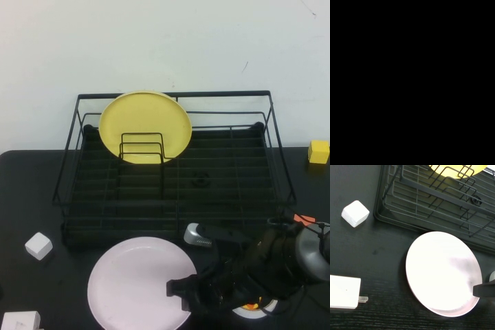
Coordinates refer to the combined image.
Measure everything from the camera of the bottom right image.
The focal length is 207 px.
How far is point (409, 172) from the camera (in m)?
0.55
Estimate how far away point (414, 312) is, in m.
0.41
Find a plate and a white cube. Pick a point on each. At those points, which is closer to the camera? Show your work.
Plate: pixel (442, 273), depth ~ 47.4 cm
White cube: pixel (355, 213), depth ~ 40.8 cm
Depths: 40.8 < 47.4
Closer: white cube
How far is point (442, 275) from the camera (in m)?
0.47
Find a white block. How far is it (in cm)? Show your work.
Position in the image: (343, 292)
Edge pixels: (346, 308), (348, 277)
Apparent size = sqrt((348 - 346)**2 + (308 - 277)**2) = 31 px
Physical size ~ 5.0 cm
Distance = focal length * physical size / apparent size = 207 * 5.0 / 31 = 33.4 cm
